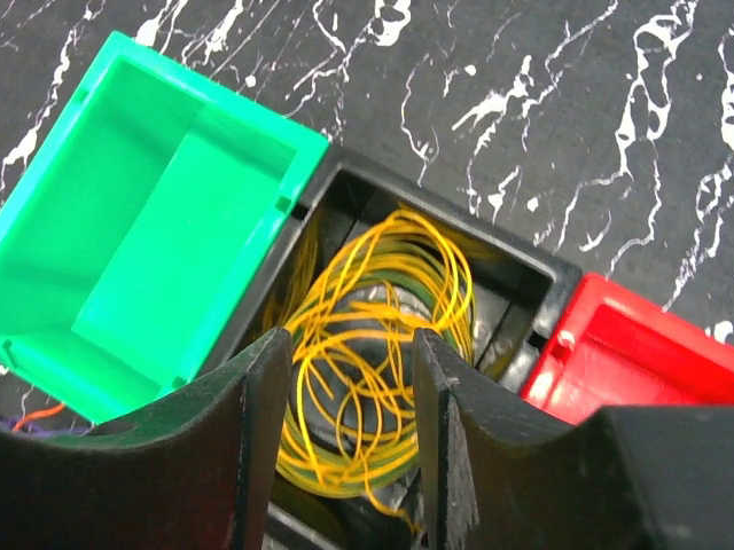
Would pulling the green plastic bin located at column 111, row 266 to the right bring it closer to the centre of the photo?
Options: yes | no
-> yes
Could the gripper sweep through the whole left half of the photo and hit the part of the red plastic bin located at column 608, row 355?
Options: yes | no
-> no
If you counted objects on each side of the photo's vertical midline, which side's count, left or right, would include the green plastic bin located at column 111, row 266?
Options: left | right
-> left
